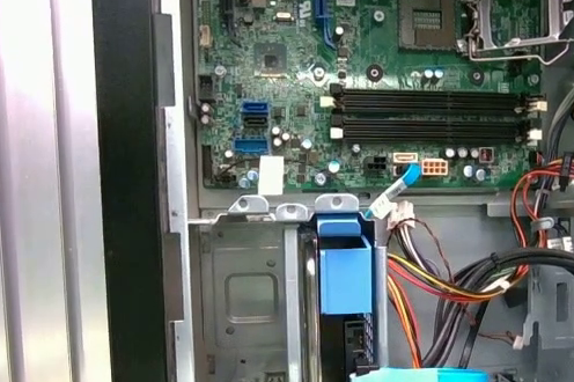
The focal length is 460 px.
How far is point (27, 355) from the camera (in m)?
0.321
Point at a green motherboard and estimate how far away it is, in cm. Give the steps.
Location: (307, 42)
Opposite edges: (198, 76), (539, 76)
Size in the image = 539 - 198 = 341 px
Physical size ~ 24.5 cm
Distance from the camera = focal length * physical size / size in the image = 460 * 24.5 / 341 = 33.0 cm
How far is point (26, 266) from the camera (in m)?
0.317
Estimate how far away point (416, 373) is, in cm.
18.4
